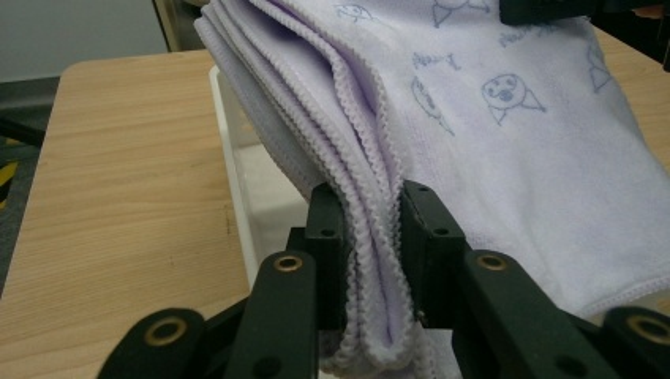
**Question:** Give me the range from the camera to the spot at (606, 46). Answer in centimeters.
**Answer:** Estimated at 53.9cm.

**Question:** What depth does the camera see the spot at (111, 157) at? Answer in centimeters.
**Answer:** Around 31.5cm.

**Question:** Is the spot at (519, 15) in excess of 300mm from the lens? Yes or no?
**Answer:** No.

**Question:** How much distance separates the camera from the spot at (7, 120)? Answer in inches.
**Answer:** Looks like 39.5in.

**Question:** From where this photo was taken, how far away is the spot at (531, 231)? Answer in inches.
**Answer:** The depth is 5.0in.

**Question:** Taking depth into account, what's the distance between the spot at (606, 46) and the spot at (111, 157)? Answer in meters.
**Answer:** roughly 0.703m

